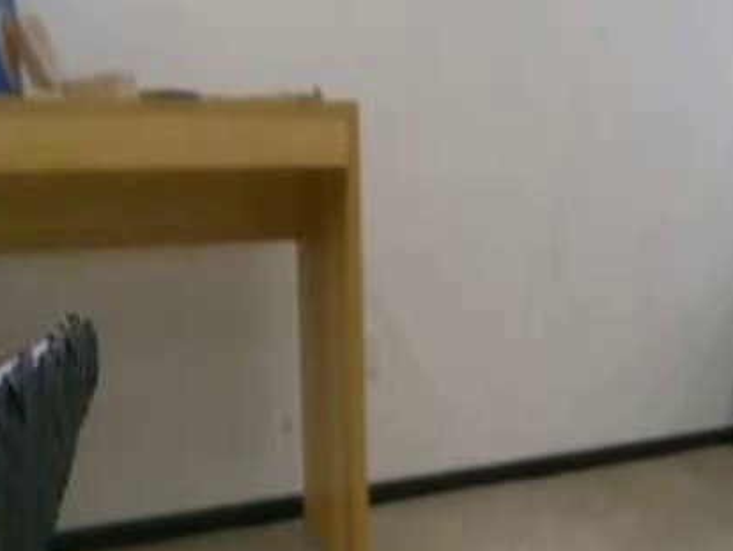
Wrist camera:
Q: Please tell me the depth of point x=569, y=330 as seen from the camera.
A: 258.2 centimeters
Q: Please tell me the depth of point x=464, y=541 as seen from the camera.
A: 209.6 centimeters
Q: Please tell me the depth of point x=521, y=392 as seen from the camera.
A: 252.4 centimeters
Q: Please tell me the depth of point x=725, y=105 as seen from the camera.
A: 279.2 centimeters
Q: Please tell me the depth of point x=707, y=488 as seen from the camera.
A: 241.9 centimeters
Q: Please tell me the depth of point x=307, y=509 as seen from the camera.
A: 221.9 centimeters
